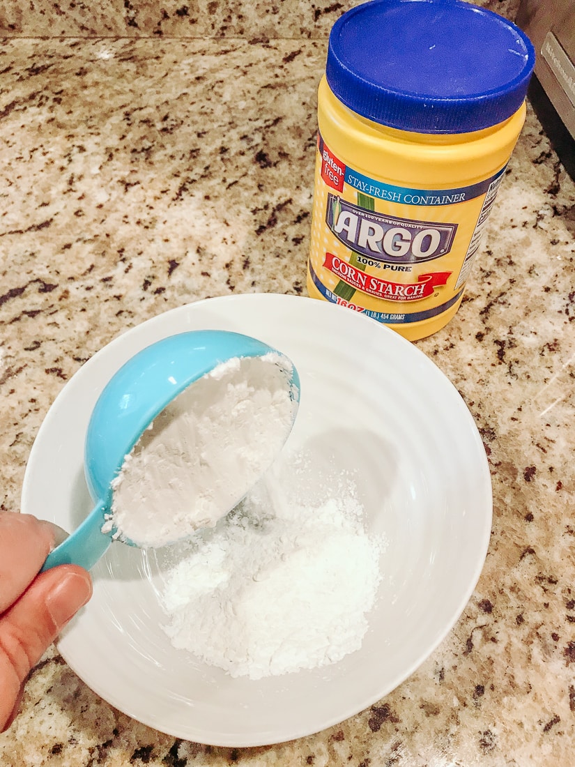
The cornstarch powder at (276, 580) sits 35.7 centimetres from the camera.
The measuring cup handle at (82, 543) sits 30.4 centimetres from the camera.
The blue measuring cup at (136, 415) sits 30.1 centimetres from the camera.
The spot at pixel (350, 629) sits 33.5 centimetres from the camera.
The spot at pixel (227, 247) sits 46.8 centimetres from the camera.
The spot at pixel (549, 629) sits 34.2 centimetres from the camera.
